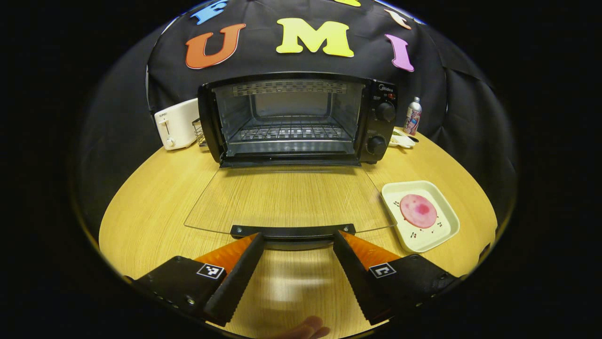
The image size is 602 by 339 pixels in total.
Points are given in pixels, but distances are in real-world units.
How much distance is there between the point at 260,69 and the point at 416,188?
2.281ft

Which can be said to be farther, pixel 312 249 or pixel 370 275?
pixel 312 249

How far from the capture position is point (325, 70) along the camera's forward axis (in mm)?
501

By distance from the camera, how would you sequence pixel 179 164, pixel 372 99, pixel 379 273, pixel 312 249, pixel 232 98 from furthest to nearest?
pixel 179 164
pixel 232 98
pixel 372 99
pixel 312 249
pixel 379 273

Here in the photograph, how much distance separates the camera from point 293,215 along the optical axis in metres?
0.196

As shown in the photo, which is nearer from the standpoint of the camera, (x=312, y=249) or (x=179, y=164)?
(x=312, y=249)

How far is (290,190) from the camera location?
0.237 meters

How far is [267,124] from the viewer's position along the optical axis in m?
0.385

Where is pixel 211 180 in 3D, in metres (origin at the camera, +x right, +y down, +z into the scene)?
(-0.166, 0.019, 0.252)

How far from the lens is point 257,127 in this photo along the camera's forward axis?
1.134ft

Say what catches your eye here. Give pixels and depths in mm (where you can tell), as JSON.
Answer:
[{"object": "cream square plate", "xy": [442, 230]}, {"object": "round pink food", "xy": [418, 211], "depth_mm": 185}, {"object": "light wooden table", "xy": [155, 206]}, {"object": "black electric oven", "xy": [301, 120], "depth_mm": 407}]

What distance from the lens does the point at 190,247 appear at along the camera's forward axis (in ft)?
0.452

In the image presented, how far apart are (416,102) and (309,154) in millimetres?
529

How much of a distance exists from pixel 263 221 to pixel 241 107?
0.938 ft

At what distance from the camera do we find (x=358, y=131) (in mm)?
242

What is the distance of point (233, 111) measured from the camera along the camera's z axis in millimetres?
266

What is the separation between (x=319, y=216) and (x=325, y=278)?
9.6 centimetres

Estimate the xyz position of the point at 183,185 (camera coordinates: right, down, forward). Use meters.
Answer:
(-0.232, 0.031, 0.235)
